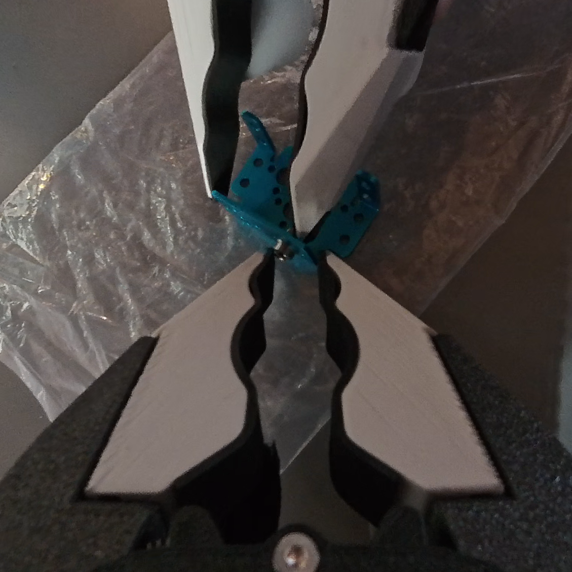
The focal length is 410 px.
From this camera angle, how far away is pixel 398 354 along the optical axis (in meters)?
0.088

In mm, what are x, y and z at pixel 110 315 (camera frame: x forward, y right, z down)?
(170, -71, 12)

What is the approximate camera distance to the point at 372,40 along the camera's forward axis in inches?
3.76

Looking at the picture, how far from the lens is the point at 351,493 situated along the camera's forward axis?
0.075 m

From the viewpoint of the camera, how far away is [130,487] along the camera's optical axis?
0.210ft

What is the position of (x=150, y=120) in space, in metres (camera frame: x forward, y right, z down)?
(0.191, -0.061, -0.075)

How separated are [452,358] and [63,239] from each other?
16.9cm

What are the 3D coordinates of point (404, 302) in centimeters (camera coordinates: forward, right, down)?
(14.6, 4.3, 0.6)

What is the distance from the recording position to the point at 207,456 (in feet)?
0.223

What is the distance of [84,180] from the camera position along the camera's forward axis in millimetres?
190

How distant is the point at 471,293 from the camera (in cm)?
14.2

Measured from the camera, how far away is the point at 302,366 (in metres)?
0.148

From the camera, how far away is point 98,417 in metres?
0.076
